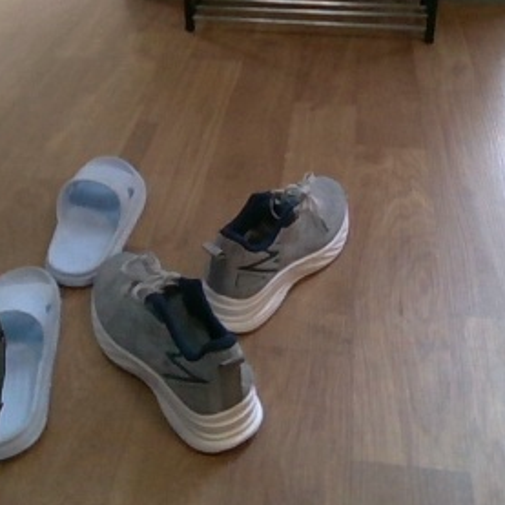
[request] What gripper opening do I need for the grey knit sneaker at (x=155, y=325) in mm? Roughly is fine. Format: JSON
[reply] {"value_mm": 94}
